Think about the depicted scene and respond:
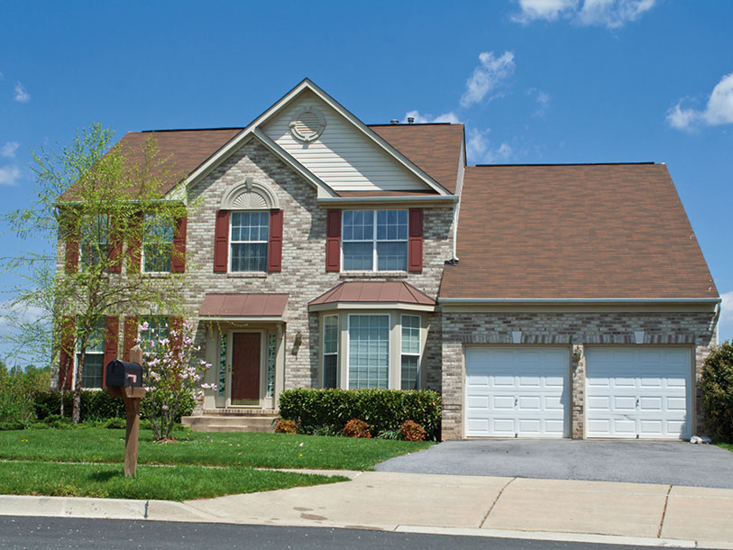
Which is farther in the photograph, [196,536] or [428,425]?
[428,425]

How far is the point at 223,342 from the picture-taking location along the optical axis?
2207 centimetres

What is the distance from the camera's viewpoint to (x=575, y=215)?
75.3 feet

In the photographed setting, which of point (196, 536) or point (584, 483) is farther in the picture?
point (584, 483)

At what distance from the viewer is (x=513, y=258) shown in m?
21.3

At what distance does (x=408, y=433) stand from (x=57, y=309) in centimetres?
914

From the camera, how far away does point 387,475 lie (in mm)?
12475

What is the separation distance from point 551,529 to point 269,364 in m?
13.6

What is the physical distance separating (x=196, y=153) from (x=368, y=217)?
6300 mm

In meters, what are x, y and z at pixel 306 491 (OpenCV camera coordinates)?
(-0.78, 2.80, 10.92)

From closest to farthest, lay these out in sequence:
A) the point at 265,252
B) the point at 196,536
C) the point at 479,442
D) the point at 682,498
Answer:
the point at 196,536
the point at 682,498
the point at 479,442
the point at 265,252

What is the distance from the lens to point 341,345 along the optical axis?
68.0 ft

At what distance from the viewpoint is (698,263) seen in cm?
2047

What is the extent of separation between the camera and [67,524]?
9066 millimetres

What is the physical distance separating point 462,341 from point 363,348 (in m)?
2.46

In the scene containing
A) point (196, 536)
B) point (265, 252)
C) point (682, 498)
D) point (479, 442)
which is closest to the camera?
point (196, 536)

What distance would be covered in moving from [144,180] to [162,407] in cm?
794

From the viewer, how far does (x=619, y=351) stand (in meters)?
19.7

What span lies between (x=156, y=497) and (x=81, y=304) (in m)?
13.7

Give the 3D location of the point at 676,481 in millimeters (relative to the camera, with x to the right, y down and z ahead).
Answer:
(4523, 3004, 12310)

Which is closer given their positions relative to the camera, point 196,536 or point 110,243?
point 196,536

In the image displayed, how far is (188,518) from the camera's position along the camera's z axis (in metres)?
9.40

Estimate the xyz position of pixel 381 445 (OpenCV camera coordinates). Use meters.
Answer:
(0.29, 3.28, 16.22)
